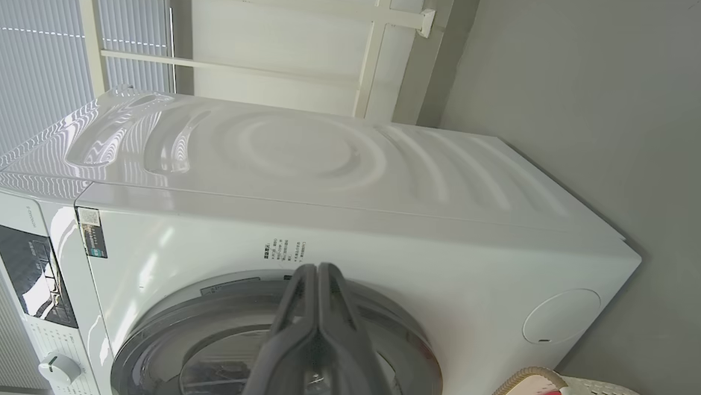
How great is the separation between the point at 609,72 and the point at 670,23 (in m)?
0.10

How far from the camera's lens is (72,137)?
1.684ft

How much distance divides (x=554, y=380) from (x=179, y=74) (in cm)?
138.7

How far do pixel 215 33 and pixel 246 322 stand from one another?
1.14 m

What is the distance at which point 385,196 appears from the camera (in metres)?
0.53

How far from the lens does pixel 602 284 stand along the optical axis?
50.7 cm

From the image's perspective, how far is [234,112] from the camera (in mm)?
718

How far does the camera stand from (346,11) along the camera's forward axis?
1.26 metres

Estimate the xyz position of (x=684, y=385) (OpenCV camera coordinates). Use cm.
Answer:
(40.9, 22.8, 44.7)

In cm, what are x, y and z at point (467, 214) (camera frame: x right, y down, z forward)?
(16.2, 2.6, 53.4)

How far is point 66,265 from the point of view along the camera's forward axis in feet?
1.30

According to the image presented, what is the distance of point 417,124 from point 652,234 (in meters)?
0.81

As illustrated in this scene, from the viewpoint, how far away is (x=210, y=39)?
4.172 ft

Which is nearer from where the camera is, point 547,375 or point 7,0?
point 547,375

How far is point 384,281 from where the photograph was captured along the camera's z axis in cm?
45.3

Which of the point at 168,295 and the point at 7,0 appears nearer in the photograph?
the point at 168,295

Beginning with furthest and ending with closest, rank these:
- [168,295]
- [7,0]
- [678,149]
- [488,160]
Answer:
[7,0] > [488,160] > [678,149] > [168,295]

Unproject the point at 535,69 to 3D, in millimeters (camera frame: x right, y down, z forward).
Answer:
(388, -267, 855)

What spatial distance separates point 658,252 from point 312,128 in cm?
56.7

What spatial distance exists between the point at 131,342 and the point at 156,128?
353mm

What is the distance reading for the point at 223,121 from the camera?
67.1 centimetres

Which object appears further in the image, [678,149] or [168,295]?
[678,149]

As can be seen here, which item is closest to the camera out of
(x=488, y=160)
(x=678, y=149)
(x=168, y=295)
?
(x=168, y=295)
